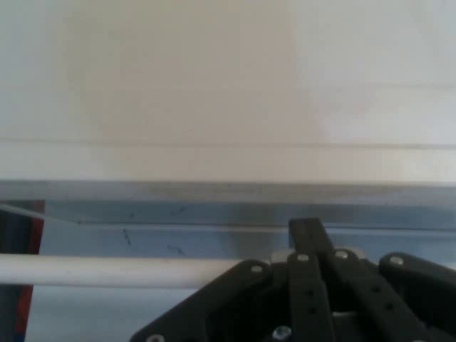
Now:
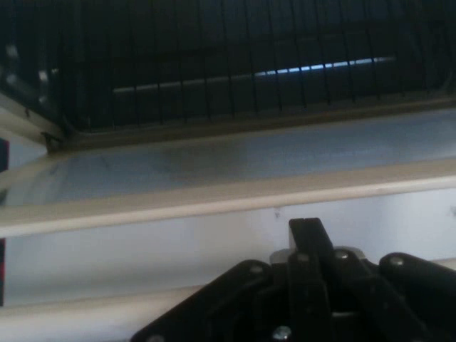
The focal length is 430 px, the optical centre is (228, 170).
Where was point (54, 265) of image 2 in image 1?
[71, 325]
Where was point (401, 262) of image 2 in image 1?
on the gripper
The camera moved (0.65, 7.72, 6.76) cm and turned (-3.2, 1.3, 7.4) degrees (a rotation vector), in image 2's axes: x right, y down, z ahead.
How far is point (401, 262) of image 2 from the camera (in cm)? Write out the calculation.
In image 1: it moves with the camera, so can't triangulate
Depth by eye ≈ 13.2 cm
